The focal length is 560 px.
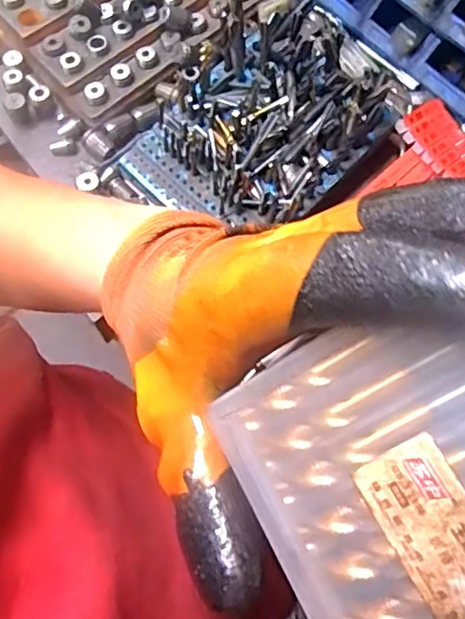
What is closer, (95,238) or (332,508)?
(332,508)

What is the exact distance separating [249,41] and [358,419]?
2.273 feet

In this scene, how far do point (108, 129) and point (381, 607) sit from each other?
2.225 feet

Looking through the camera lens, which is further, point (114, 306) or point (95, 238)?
point (95, 238)

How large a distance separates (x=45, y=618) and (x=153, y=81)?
2.144 feet

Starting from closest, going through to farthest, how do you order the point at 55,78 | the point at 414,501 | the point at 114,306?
1. the point at 414,501
2. the point at 114,306
3. the point at 55,78

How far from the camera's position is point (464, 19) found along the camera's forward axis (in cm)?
66.6

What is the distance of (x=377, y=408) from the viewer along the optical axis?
17.2 cm

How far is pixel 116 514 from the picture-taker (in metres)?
0.34

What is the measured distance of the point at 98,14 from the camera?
2.406 feet

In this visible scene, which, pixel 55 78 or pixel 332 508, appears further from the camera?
pixel 55 78

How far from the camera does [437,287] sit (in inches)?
5.21

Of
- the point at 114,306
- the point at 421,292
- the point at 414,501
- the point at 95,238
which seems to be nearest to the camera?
the point at 421,292

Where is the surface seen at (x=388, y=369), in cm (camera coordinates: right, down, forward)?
(4.4, 1.5, 16.9)

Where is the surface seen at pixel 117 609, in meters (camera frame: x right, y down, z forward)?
(-0.058, 0.144, 0.312)

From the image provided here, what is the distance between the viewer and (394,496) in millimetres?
165

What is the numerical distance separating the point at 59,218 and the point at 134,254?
77mm

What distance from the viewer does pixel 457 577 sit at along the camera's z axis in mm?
160

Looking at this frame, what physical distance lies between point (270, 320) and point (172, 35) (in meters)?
0.71

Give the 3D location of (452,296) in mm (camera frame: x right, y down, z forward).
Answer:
(50, -4, 131)

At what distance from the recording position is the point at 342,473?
0.581 ft

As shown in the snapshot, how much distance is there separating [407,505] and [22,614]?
19.4 cm

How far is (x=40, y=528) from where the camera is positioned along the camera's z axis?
29.5cm
